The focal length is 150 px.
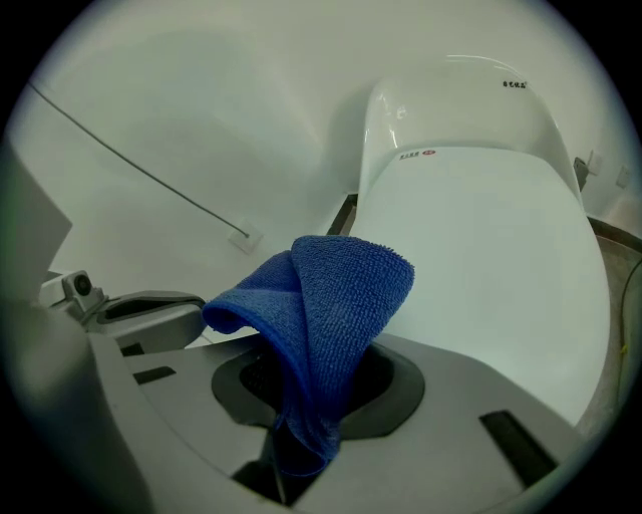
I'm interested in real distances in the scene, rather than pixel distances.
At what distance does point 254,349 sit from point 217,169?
0.522m

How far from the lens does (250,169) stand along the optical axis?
453 mm

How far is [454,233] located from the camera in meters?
0.148

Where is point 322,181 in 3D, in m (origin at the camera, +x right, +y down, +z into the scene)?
(0.004, -0.381, 0.738)

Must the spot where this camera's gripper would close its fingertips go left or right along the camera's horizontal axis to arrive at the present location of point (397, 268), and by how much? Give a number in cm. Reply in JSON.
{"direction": "right", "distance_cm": 4.6}

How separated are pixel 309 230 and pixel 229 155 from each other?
449mm

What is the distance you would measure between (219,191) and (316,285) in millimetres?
491

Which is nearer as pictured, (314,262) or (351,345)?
(351,345)

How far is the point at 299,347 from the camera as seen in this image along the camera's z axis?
0.063 metres

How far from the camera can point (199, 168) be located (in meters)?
0.334

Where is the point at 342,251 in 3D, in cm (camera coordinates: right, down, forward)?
(1.1, -0.2, 8.2)

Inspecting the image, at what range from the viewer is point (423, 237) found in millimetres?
167

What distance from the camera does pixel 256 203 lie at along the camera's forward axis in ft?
1.615

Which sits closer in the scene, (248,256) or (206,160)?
(206,160)

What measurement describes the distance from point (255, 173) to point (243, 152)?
84 mm

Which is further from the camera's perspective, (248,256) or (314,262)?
(248,256)

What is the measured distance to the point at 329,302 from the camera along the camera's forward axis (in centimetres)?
7.1

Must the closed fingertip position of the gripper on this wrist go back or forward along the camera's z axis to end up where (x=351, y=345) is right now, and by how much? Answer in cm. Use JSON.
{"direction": "back", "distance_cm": 4.6}

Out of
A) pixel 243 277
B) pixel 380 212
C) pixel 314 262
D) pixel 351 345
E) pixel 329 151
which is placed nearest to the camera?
pixel 351 345

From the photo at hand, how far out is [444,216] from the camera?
16.0 centimetres

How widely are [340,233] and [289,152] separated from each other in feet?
1.653

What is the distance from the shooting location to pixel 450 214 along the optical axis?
156 mm

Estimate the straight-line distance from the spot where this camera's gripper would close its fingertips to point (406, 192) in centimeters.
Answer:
22.2

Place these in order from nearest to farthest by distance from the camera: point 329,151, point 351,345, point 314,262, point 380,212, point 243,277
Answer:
point 351,345 < point 314,262 < point 380,212 < point 243,277 < point 329,151

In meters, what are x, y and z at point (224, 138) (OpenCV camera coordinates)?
(-0.312, -0.374, 0.363)

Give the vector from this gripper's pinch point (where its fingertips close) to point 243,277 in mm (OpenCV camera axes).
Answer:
(-269, 27, 388)

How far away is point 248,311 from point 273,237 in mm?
532
